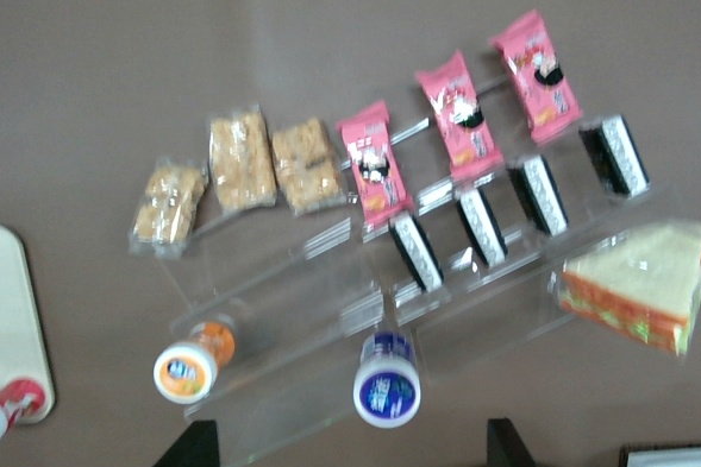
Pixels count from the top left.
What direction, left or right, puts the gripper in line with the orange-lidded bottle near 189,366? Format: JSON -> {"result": "left"}
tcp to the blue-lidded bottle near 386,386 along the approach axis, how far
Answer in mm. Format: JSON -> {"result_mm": 208}
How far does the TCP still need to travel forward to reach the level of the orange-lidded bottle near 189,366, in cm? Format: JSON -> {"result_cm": 26.7}
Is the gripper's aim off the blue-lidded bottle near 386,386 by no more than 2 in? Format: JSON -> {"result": false}
